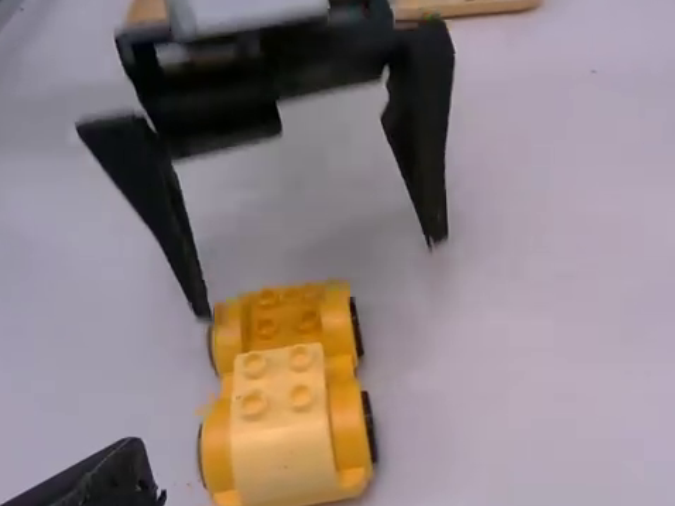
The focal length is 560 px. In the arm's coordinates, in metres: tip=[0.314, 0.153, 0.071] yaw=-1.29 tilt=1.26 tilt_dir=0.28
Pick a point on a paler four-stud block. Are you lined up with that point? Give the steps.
Paler four-stud block: at (280, 407)
Where the gripper would land if lowered straight down: below the image
Error right in the image ≈ -0.048 m
Error up in the image ≈ 0.054 m
Image right, in the arm's axes = (cos(yaw), sin(yaw)) = (cos(-1.29), sin(-1.29)) = (0.277, -0.961)
Image up, in the arm's axes = (-sin(yaw), cos(yaw)) = (0.961, 0.277)
Move = error right · image right + error up · image up = -0.048 · (0.277, -0.961) + 0.054 · (0.961, 0.277) = (0.039, 0.061) m
Goal = tip + move = (0.314, 0.153) + (0.039, 0.061) = (0.353, 0.214) m
Length of the move = √(0.039² + 0.061²) = 0.072 m
Lined up (within 0.02 m)? 0.072 ≥ 0.02, so no
